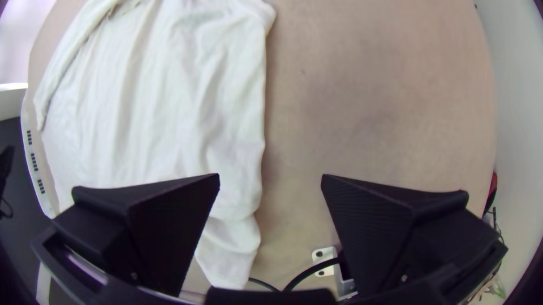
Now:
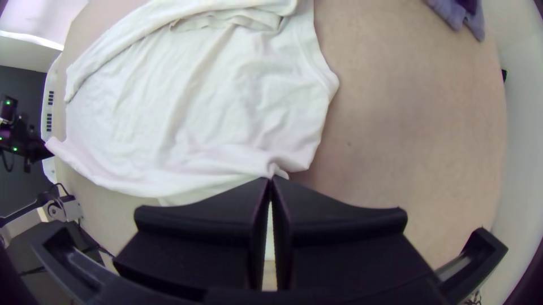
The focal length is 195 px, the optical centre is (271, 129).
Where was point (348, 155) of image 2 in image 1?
[306, 84]
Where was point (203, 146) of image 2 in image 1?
[153, 118]
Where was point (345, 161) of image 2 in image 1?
[304, 92]
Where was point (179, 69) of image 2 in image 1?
[120, 52]
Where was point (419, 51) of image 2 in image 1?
out of view
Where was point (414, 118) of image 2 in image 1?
[375, 30]
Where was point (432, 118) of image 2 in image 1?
[398, 29]
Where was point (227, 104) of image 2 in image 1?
[166, 67]
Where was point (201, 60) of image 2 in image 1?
[137, 35]
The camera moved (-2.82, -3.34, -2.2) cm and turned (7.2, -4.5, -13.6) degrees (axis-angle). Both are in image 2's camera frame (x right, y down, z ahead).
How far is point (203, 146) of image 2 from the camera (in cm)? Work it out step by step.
In image 1: (153, 118)
Lens distortion: too large to triangulate
Estimated depth: about 20.3 cm
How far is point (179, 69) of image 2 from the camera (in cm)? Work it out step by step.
In image 1: (120, 52)
Lens distortion: too large to triangulate
Estimated depth: about 21.5 cm
